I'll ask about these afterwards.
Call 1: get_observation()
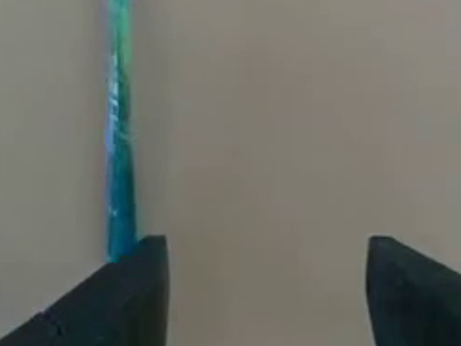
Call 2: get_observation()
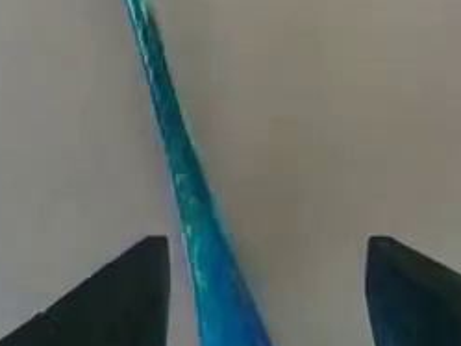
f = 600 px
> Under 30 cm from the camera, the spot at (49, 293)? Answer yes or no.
Yes.
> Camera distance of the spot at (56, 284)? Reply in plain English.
Estimated at 12.4 cm.
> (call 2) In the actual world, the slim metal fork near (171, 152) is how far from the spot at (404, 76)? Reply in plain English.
Roughly 4.9 cm in a straight line.
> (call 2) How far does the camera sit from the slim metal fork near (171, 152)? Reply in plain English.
Approximately 11.7 cm.
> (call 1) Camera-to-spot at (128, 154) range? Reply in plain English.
Estimated at 13.7 cm.
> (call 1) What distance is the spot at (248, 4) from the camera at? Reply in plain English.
Depth: 14.0 cm.
